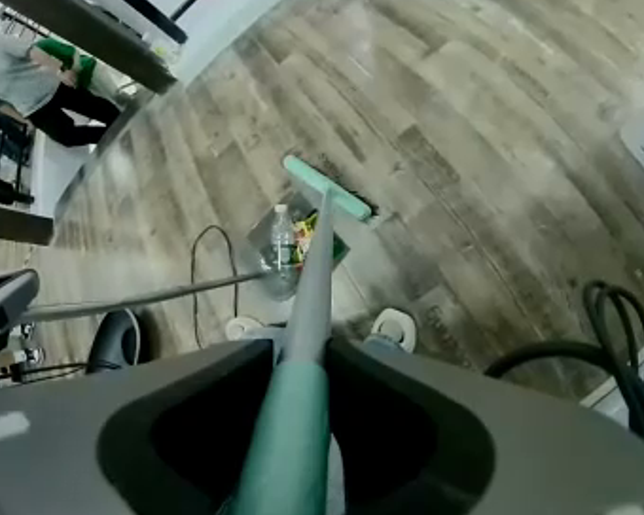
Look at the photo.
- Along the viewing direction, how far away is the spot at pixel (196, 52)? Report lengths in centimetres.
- About 96 cm
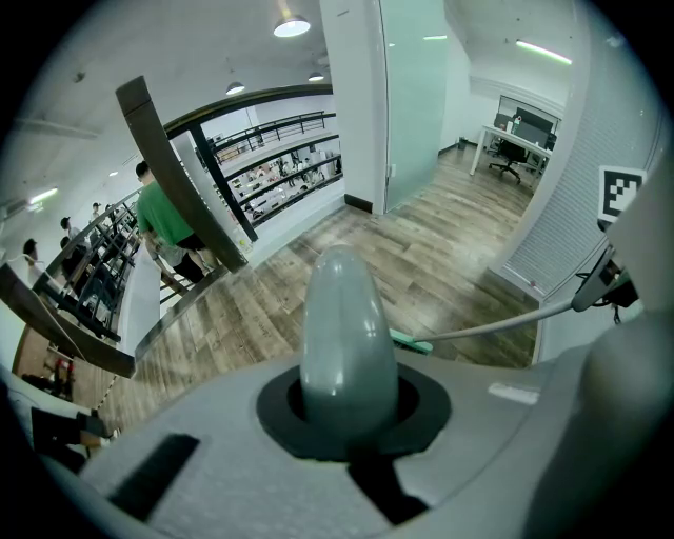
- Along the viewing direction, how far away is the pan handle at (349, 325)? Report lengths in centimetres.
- About 7 cm
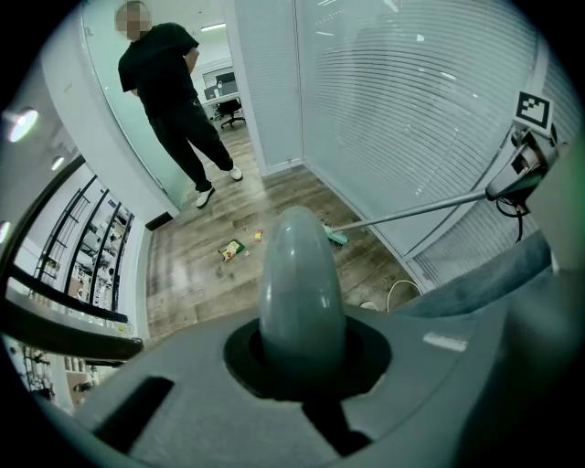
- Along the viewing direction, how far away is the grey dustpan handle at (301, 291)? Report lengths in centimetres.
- About 7 cm
